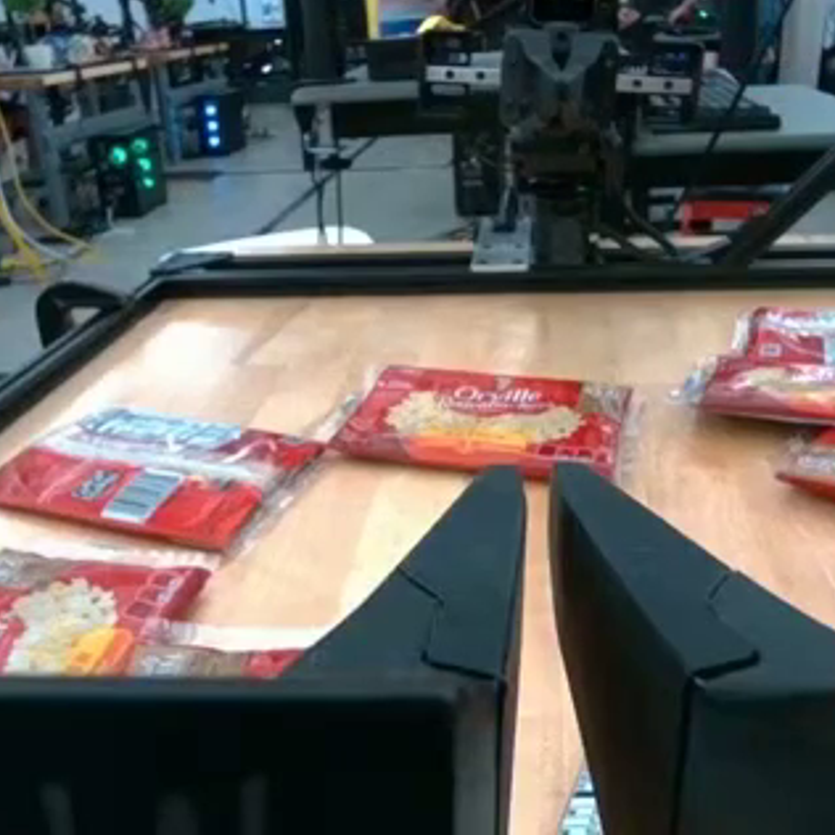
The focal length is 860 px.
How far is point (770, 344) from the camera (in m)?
0.578
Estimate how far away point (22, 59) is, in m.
4.831
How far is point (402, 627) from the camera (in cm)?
6.5
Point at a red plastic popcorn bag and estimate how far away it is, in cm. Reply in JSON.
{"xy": [437, 416], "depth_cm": 50.2}
